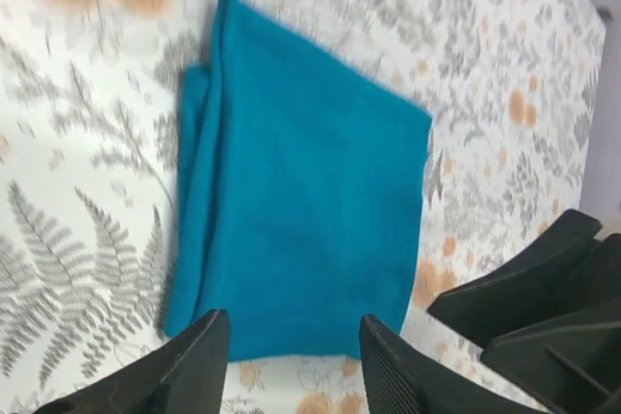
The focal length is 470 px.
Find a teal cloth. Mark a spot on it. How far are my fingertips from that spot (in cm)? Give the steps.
Where the fingertips would meet: at (290, 324), depth: about 14.9 cm
Teal cloth: at (302, 158), depth: about 31.4 cm
Forward = object depth - fingertip depth = 31.4 - 14.9 = 16.5 cm
Right of the fingertips: about 0.6 cm
Down from the fingertips: about -9.1 cm
Straight-line distance = sqrt(forward^2 + right^2 + down^2) = sqrt(16.5^2 + 0.6^2 + (-9.1)^2) = 18.9 cm
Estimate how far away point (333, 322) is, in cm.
33.9
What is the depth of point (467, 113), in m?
0.477
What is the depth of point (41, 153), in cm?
22.6
